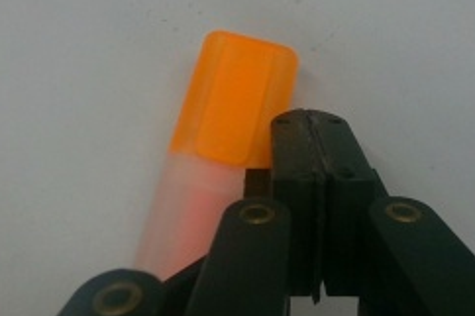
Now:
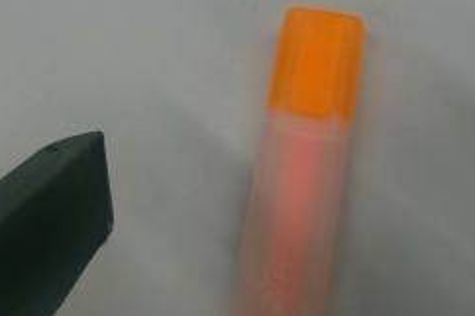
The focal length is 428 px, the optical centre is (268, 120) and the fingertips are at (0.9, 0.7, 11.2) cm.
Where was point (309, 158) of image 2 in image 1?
[211, 216]
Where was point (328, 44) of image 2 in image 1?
[252, 77]
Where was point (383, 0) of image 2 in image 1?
[324, 35]
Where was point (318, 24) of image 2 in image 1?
[243, 53]
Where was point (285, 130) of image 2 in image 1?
[188, 179]
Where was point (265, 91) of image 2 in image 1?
[172, 127]
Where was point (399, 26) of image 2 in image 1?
[339, 66]
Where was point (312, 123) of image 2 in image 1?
[222, 173]
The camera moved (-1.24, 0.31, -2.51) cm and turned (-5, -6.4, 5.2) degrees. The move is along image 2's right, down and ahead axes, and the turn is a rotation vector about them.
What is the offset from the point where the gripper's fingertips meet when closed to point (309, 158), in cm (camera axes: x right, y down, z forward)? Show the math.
In image 1: (211, 216)
Lens distortion: small
Corrected for the turn = (211, 216) rotated by (5, 6.4, -5.2) degrees = (267, 179)
Disparity in x = 267 − 309 = -42 px
Pixels from centre = 267 − 268 = -1 px
Depth = (focal length × move right − pixels from centre × move ahead) ÷ disparity = (428 × (-1.24) − (-1) × (-2.51)) ÷ (-42) = (-530.72 − 2.51) ÷ (-42) = -533.23 ÷ (-42) = 12.7 cm
Right of the camera = (x − centre x) × depth ÷ focal length = (309 − 268) × 12.7 ÷ 428 = 1.2 cm
Down from the camera = (y − centre y) × depth ÷ focal length = (158 − 120) × 12.7 ÷ 428 = 1.1 cm
From the fingertips = (right, down, depth) − fingertips = (1.2, 1.1, 12.7) − (0.9, 0.7, 11.2) = (0.3, 0.4, 1.5) cm
Between the fingers? maybe
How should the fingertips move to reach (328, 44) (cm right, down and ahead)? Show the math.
In image 1: (252, 77)
Lens distortion: small
Corrected for the turn = (252, 77) rotated by (5, 6.4, -5.2) degrees = (294, 38)
Disparity in x = 294 − 328 = -34 px
Pixels from centre = 294 − 268 = 26 px
Depth = (focal length × move right − pixels from centre × move ahead) ÷ disparity = (428 × (-1.24) − 26 × (-2.51)) ÷ (-34) = (-530.72 − (-65.26)) ÷ (-34) = -465.46 ÷ (-34) = 13.7 cm
Right of the camera = (x − centre x) × depth ÷ focal length = (328 − 268) × 13.7 ÷ 428 = 1.9 cm
Down from the camera = (y − centre y) × depth ÷ focal length = (44 − 120) × 13.7 ÷ 428 = -2.4 cm
From the fingertips = (right, down, depth) − fingertips = (1.9, -2.4, 13.7) − (0.9, 0.7, 11.2) = (1.0, -3.1, 2.5) cm
Between the fingers? no
